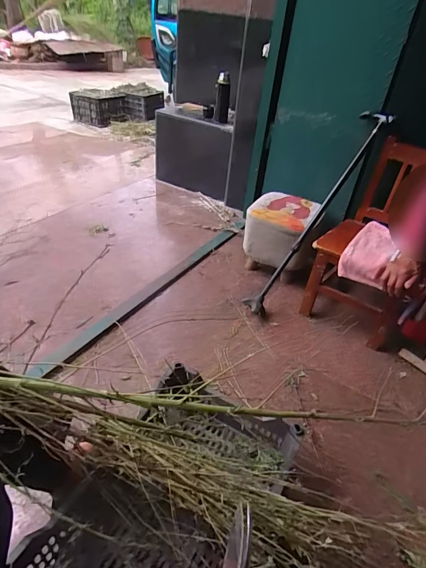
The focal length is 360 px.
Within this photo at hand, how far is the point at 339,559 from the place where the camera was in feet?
1.88

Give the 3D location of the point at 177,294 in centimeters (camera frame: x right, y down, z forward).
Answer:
(-11.5, 3.3, 117.2)

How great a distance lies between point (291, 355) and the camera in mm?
1027

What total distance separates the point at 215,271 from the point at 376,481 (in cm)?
77.3

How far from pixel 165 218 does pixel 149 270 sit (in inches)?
14.09

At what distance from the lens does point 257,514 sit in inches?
23.85

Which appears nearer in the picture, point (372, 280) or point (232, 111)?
point (372, 280)

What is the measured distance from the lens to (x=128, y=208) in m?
1.59

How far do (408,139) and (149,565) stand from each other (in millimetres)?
1245

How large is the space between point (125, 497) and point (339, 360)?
65.8 cm

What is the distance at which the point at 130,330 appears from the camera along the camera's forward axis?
41.28 inches

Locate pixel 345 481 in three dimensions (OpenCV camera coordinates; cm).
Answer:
(29.3, 43.8, 79.6)

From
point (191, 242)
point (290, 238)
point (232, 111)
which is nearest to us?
point (290, 238)

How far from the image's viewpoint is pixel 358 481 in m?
0.79

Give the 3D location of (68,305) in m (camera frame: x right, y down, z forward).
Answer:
(-0.422, 0.063, 1.052)

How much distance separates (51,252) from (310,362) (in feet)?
3.21

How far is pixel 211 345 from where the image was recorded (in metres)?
1.04

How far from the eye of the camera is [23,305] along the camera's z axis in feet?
3.63

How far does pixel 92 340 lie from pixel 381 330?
0.83m

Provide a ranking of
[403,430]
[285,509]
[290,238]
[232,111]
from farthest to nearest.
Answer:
[232,111]
[290,238]
[403,430]
[285,509]

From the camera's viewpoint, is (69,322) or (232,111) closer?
(69,322)

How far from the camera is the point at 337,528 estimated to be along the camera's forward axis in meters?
0.60

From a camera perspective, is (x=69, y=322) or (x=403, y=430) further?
(x=69, y=322)
